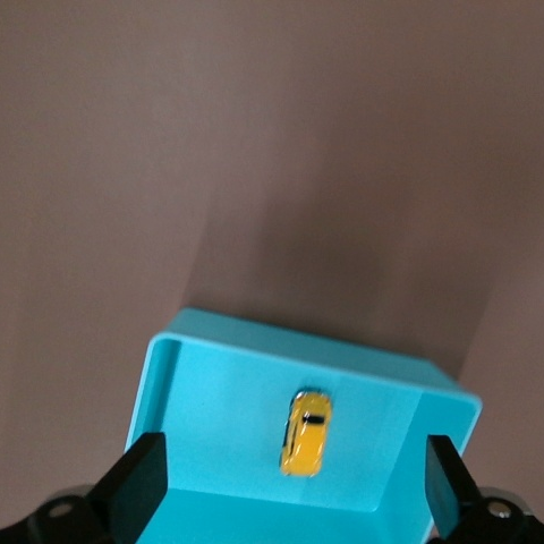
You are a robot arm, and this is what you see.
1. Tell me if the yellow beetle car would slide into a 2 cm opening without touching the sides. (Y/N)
N
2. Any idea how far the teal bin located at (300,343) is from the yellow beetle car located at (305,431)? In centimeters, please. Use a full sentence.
The distance from the teal bin to the yellow beetle car is 10.8 cm.
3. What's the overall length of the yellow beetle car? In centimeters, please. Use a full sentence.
Lengthwise, the yellow beetle car comes in at around 9.9 cm.
